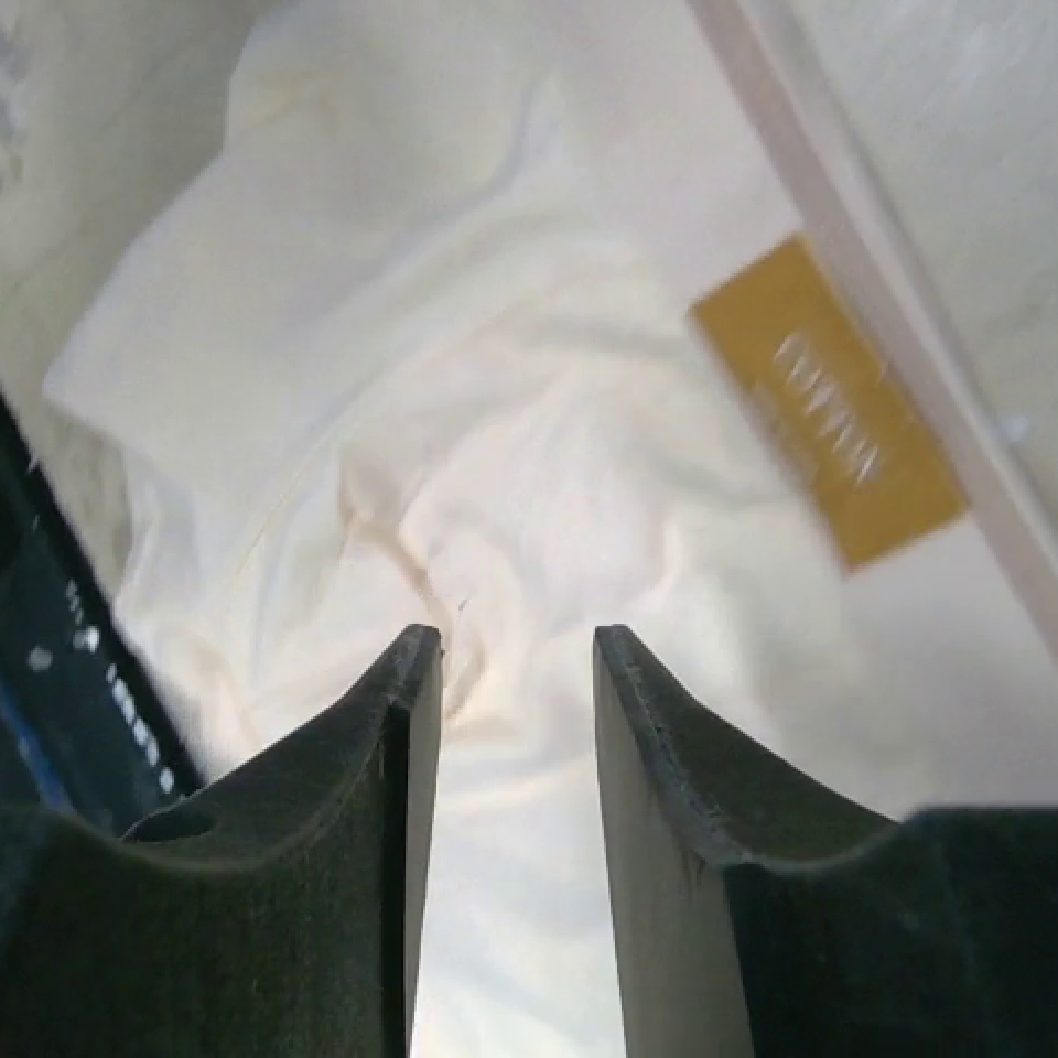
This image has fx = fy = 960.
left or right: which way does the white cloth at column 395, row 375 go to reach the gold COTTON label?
right

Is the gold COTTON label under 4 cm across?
yes

